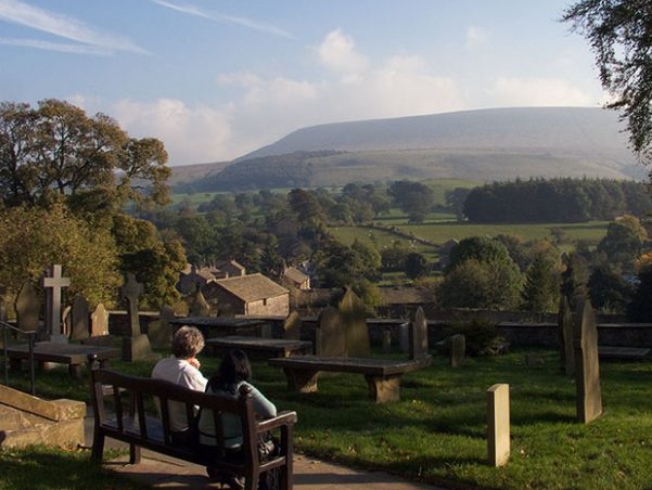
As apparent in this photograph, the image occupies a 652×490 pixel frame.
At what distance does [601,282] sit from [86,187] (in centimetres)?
4080

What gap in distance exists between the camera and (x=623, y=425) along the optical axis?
28.9 ft

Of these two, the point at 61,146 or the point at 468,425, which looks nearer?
the point at 468,425

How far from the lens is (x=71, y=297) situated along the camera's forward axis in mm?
25814

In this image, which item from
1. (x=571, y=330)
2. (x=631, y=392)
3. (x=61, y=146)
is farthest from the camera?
(x=61, y=146)

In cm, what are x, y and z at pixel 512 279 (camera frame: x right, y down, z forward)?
(1564, 287, 6379)

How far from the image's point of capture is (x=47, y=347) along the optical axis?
1340 centimetres

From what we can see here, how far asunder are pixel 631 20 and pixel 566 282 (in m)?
42.3

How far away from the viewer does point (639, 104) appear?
51.3 ft

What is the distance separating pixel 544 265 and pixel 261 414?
5754cm

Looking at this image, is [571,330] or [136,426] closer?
[136,426]

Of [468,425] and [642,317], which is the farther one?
[642,317]

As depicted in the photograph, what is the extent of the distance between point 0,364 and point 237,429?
30.1ft

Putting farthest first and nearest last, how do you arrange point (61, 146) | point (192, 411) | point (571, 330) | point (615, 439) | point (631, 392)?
1. point (61, 146)
2. point (571, 330)
3. point (631, 392)
4. point (615, 439)
5. point (192, 411)

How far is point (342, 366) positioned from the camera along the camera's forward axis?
34.6 ft

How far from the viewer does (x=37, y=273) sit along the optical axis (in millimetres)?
27428

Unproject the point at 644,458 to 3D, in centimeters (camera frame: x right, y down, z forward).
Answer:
(311, 208, 740)

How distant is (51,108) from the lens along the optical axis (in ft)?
124

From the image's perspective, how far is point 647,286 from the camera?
136ft

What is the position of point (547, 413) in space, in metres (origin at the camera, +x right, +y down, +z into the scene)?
(2.77, 2.11, 9.54)

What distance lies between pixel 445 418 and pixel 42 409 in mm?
4646

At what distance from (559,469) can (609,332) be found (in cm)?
1056

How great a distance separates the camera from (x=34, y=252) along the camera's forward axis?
27963mm
